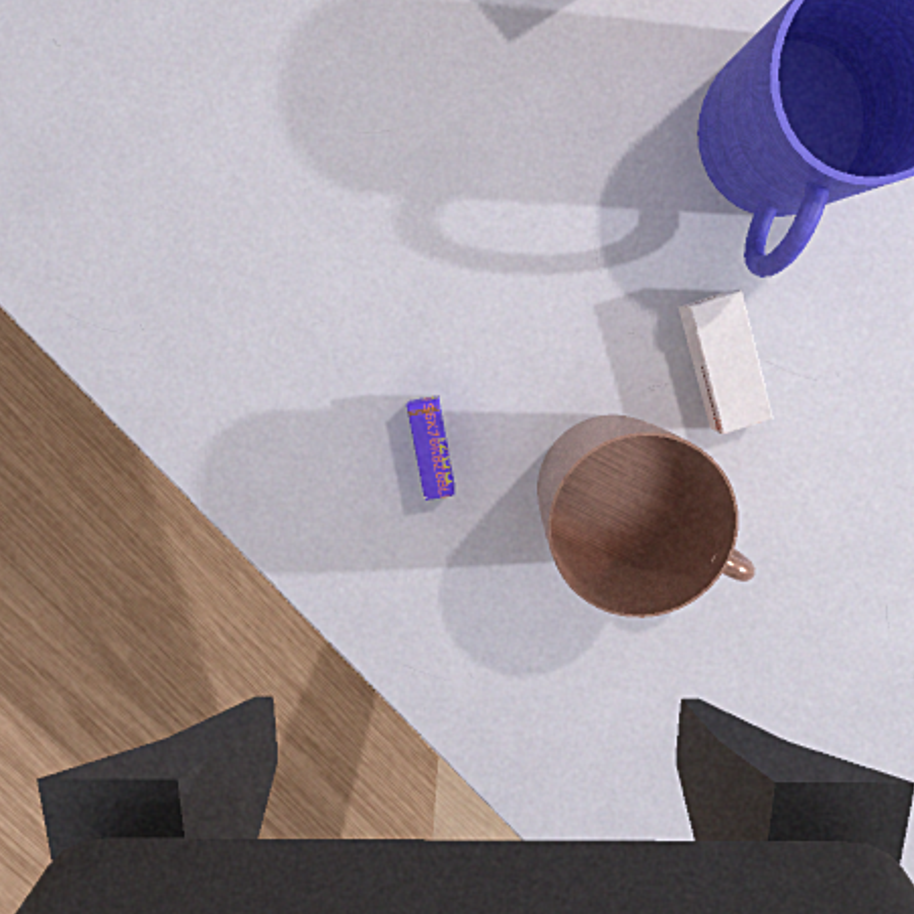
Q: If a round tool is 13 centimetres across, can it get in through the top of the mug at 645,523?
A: No.
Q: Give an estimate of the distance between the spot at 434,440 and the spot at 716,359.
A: 15 centimetres.
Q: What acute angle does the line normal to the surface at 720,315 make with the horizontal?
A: 90°.
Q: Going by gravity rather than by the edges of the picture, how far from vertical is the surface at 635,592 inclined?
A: 1°.
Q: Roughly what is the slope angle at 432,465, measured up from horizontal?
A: 0°.
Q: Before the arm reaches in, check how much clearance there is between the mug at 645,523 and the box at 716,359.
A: 2 centimetres.
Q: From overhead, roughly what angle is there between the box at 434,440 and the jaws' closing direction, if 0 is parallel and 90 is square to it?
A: 80°.
